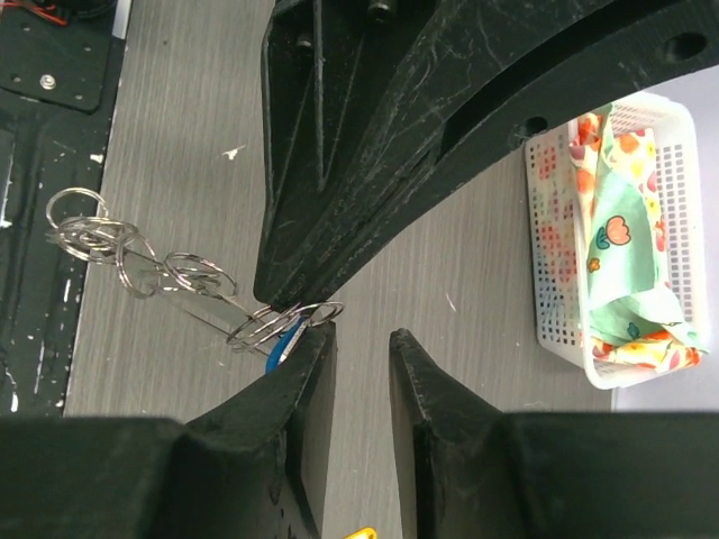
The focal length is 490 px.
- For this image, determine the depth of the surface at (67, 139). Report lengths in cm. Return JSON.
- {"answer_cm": 38.4}
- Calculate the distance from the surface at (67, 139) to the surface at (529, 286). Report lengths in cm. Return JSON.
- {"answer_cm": 53.1}
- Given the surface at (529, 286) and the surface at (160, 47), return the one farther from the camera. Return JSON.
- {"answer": "surface at (529, 286)"}
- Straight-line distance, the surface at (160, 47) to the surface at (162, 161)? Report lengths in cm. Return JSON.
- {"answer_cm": 9.8}
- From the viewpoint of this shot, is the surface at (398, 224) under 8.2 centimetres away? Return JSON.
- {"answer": false}
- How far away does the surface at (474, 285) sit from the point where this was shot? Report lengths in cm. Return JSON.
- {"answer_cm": 58.7}
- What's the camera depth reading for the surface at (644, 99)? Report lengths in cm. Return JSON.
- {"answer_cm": 59.2}
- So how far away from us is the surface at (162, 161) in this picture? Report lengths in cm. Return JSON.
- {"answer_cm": 41.8}
